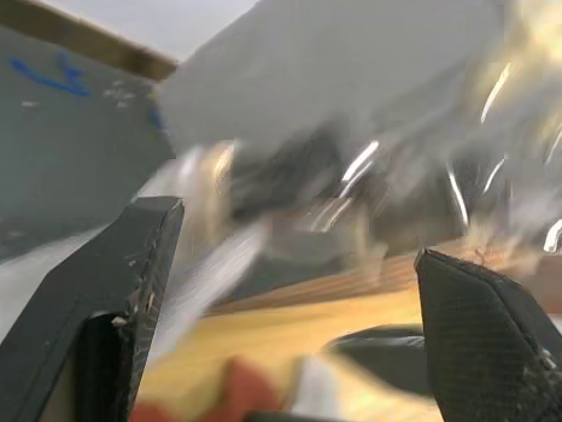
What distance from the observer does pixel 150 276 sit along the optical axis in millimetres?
71

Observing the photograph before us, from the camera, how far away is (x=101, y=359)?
0.213 ft

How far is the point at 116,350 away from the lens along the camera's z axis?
0.065 metres

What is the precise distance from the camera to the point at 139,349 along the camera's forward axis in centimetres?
6.7

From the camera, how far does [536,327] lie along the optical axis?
73 mm

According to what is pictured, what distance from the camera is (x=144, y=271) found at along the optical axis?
6.9 centimetres

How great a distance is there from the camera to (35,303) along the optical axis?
0.063 meters

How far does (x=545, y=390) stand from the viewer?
0.067 metres
